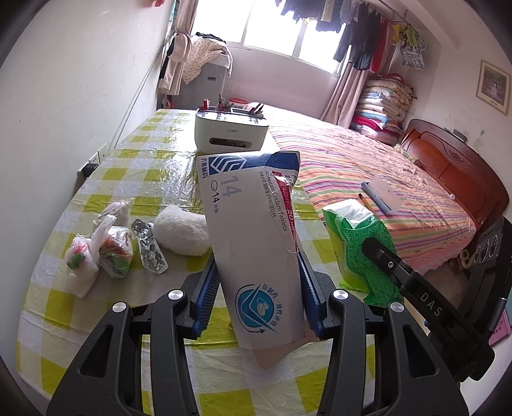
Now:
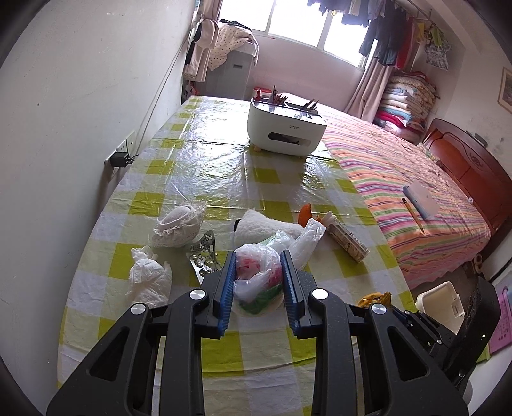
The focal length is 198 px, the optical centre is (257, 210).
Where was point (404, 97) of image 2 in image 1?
[379, 100]
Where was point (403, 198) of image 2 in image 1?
[360, 194]
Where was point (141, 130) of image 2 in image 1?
[113, 143]
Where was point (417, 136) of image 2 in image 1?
[395, 138]
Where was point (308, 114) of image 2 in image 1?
[255, 118]
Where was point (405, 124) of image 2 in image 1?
[381, 127]
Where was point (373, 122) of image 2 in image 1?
[350, 127]
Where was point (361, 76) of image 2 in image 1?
[336, 82]
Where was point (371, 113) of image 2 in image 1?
[347, 118]
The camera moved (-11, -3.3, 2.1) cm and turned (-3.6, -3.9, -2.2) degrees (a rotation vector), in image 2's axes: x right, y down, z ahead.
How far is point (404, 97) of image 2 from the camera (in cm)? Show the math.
In image 1: (379, 100)
Lens distortion: too large to triangulate
Estimated depth ~ 172.5 cm
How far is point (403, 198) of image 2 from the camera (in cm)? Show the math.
In image 1: (360, 194)
Lens distortion: too large to triangulate
Estimated depth ~ 50.1 cm
